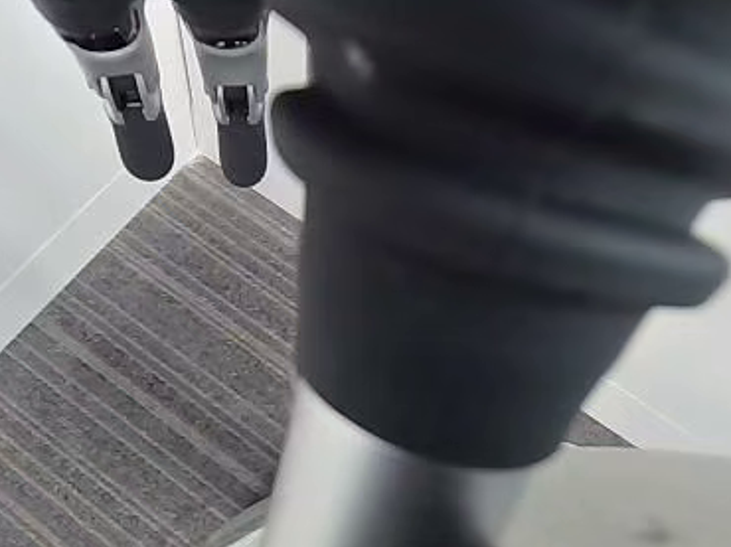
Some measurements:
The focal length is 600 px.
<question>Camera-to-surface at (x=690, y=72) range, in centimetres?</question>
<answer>It's 5.6 centimetres away.</answer>
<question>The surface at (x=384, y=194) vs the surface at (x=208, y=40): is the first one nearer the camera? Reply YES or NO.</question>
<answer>YES.</answer>
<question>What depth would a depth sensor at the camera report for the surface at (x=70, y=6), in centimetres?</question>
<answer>Close to 9.3 centimetres.</answer>
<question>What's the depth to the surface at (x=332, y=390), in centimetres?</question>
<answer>7.9 centimetres, roughly.</answer>
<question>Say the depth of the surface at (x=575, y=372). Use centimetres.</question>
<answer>Somewhere near 7.5 centimetres.</answer>
